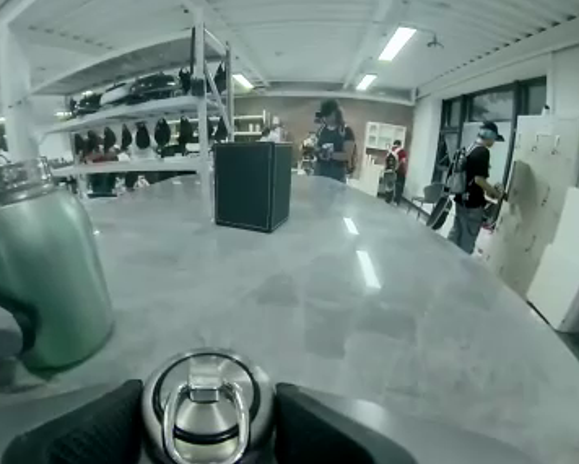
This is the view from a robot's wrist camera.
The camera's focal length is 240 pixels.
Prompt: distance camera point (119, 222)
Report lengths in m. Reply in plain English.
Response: The camera is 0.36 m from point (119, 222).

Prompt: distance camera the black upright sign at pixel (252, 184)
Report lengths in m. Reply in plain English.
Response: The camera is 0.32 m from the black upright sign at pixel (252, 184).

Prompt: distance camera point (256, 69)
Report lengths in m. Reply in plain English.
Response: The camera is 4.79 m from point (256, 69).

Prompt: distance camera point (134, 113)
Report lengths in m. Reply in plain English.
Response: The camera is 1.48 m from point (134, 113).

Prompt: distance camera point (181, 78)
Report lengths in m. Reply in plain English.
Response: The camera is 1.77 m from point (181, 78).

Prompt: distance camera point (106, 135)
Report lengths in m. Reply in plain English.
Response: The camera is 2.04 m from point (106, 135).

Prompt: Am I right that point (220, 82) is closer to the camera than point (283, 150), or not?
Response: no

